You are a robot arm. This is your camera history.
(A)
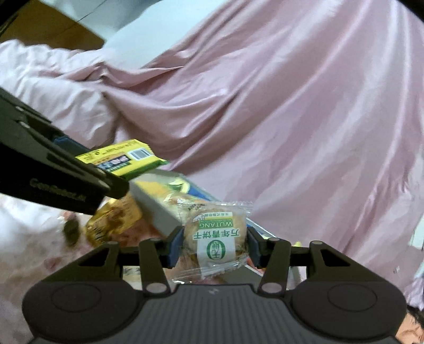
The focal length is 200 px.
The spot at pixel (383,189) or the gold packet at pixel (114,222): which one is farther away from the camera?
The spot at pixel (383,189).
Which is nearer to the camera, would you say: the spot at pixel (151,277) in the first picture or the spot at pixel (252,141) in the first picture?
The spot at pixel (151,277) in the first picture.
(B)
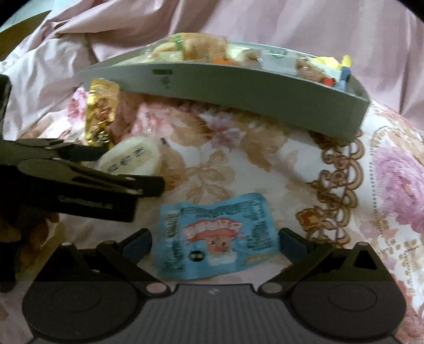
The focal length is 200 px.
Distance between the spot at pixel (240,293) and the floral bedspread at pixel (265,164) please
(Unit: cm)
13.8 cm.
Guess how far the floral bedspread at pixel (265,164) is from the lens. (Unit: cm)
17.5 cm.
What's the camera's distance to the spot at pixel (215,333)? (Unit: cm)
3.7 cm.
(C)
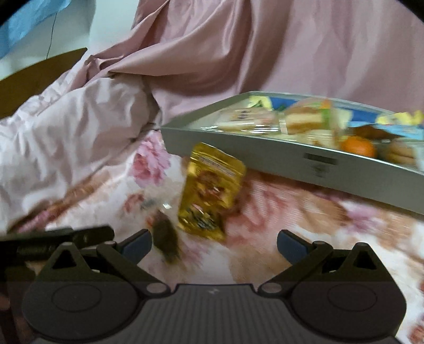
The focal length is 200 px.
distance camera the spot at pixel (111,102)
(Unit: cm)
32.1 cm.
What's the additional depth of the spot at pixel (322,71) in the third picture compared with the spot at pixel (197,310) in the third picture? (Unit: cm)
30.2 cm.
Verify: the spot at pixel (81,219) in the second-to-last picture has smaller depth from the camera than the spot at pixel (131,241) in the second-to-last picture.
No.
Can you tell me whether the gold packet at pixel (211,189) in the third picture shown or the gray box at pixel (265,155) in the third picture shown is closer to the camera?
The gray box.
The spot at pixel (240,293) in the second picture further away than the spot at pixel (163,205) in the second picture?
No.
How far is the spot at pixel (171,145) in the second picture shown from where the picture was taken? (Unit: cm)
21.1 cm.
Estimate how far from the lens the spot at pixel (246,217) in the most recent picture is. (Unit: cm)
21.1 cm.
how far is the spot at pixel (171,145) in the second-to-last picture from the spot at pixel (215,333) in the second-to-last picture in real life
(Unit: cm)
19.7 cm.
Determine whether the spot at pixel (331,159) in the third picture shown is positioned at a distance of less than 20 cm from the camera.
Yes.
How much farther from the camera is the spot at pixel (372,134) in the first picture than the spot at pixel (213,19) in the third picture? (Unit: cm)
13.2 cm.
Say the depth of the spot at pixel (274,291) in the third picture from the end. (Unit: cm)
5.3 cm.
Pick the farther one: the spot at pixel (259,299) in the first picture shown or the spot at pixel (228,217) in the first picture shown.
The spot at pixel (228,217) in the first picture shown.
